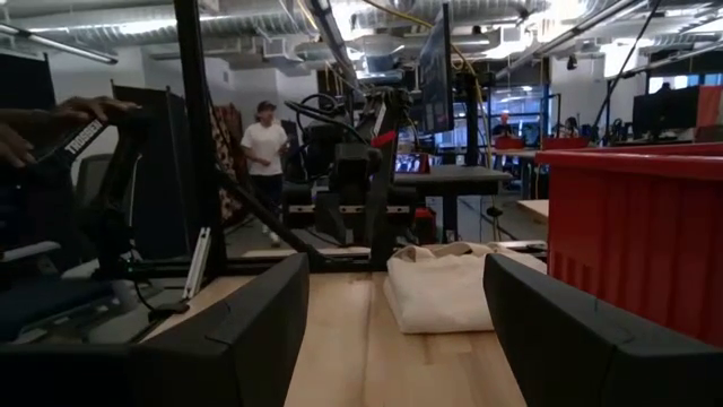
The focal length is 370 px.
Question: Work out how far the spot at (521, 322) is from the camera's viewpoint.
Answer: about 8.7 cm

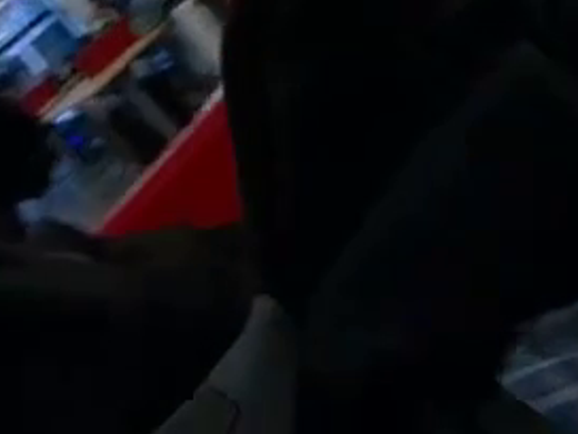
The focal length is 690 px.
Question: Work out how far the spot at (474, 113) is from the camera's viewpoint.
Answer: about 8.4 cm

